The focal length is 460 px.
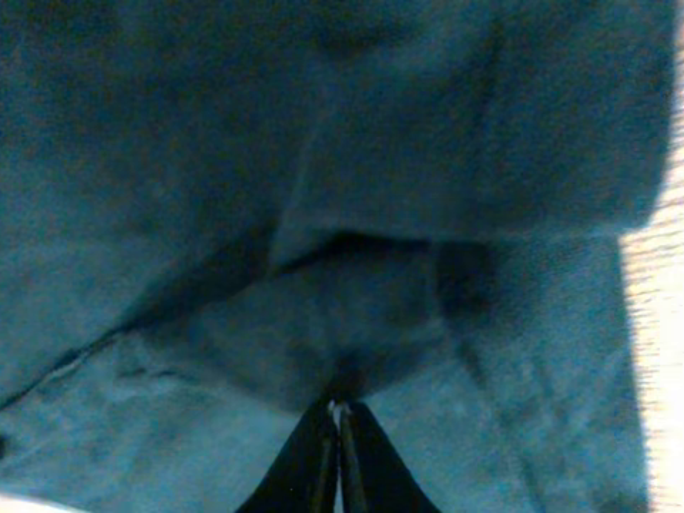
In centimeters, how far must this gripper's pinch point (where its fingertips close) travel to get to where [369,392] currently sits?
2.6

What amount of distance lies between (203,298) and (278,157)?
0.054 m

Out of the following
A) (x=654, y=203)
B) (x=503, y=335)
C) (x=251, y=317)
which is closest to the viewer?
(x=654, y=203)

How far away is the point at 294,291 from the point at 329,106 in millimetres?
49

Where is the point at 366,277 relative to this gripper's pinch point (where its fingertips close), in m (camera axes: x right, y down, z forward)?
(0.007, -0.030, 0.015)

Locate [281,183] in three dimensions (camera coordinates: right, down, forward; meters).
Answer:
(-0.014, -0.017, 0.109)

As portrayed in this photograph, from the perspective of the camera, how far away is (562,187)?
0.081 meters

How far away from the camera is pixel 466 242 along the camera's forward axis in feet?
0.312

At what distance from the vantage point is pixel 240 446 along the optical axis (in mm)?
156

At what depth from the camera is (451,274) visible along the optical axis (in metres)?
0.100

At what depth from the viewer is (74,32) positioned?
0.115 m

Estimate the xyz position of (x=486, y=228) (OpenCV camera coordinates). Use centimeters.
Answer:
(2.8, -0.5, 9.0)

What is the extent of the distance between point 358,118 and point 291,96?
16mm

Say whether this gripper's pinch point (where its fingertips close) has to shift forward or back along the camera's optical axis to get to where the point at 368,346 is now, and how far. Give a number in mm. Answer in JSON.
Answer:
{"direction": "forward", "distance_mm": 20}

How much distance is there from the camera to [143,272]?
143 mm

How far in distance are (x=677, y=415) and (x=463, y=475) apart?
0.051 m

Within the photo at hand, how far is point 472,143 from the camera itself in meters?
0.085

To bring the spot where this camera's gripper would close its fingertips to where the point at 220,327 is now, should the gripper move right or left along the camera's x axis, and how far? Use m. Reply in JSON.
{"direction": "left", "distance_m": 0.035}

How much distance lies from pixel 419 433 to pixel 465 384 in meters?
0.022

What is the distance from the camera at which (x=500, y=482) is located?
0.377ft

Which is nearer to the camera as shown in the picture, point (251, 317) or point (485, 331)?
point (485, 331)

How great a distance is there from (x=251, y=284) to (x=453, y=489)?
0.253ft

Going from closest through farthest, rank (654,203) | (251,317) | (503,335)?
(654,203) < (503,335) < (251,317)

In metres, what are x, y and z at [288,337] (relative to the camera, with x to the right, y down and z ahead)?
(-0.015, 0.022, 0.127)

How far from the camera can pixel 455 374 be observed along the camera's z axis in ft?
0.352

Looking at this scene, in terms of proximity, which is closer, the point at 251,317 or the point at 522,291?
the point at 522,291

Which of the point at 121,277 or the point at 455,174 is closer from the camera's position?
the point at 455,174
